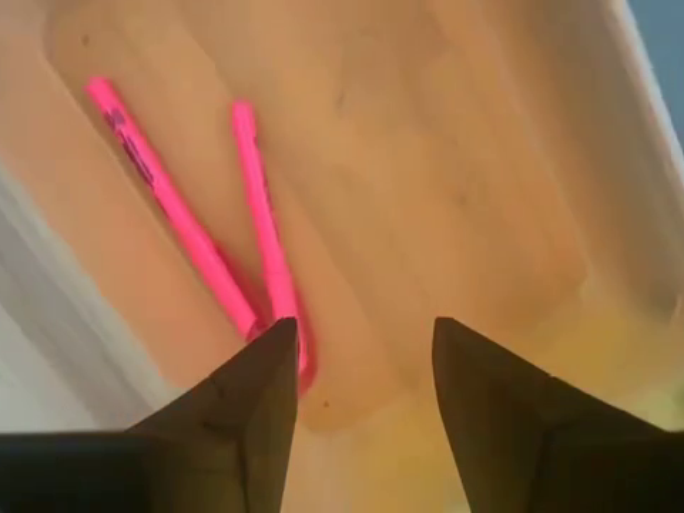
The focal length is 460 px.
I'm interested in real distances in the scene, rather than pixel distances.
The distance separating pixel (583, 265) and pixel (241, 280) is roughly 16.9 cm.
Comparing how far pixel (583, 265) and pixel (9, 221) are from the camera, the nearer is pixel (9, 221).
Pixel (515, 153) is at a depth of 22.0 cm.
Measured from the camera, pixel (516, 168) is 22.2 cm away.
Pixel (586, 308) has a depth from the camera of 22.7 cm.
